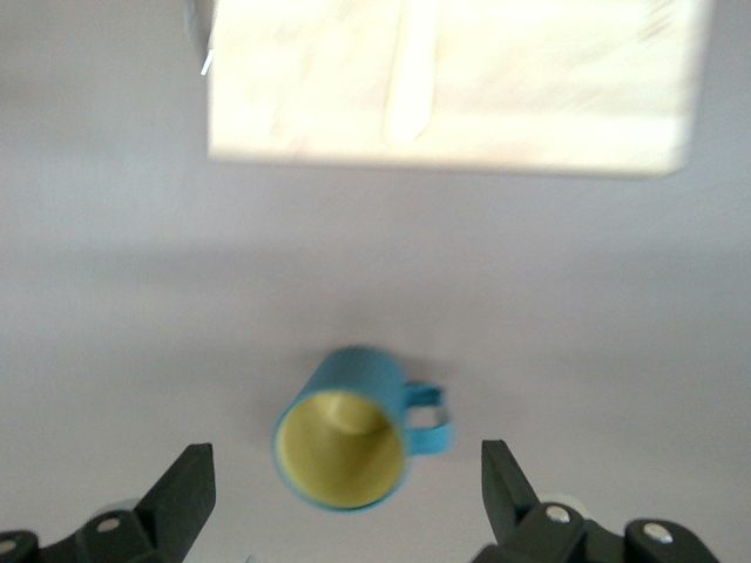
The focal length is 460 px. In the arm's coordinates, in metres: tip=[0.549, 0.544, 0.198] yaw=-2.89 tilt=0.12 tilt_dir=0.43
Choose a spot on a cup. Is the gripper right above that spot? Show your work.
Cup: at (345, 440)
Where the gripper would land: (391, 326)
Error right in the picture ≈ -0.034 m
Error up in the picture ≈ -0.086 m
Picture right, in the arm's axes = (cos(yaw), sin(yaw)) = (cos(-2.89), sin(-2.89)) = (-0.969, -0.249)
Picture up, in the arm's axes = (-sin(yaw), cos(yaw)) = (0.249, -0.969)
Move = error right × picture right + error up × picture up = -0.034 × (-0.969, -0.249) + (-0.086) × (0.249, -0.969) = (0.012, 0.092) m
Goal = tip + move = (0.549, 0.544) + (0.012, 0.092) = (0.561, 0.636) m
Distance to move = √(0.012² + 0.092²) = 0.093 m
Lined up (within 0.02 m)? 0.093 ≥ 0.02, so no
